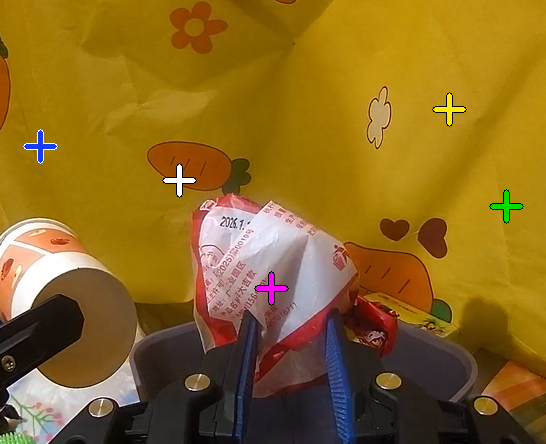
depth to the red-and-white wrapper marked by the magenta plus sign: 11.0 cm
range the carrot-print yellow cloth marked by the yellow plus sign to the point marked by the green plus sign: 10.8 cm
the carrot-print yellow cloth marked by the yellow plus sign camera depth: 26.7 cm
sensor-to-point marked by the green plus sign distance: 25.1 cm
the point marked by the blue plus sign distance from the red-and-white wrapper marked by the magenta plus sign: 45.6 cm
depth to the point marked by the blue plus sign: 37.7 cm
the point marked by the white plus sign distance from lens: 50.5 cm
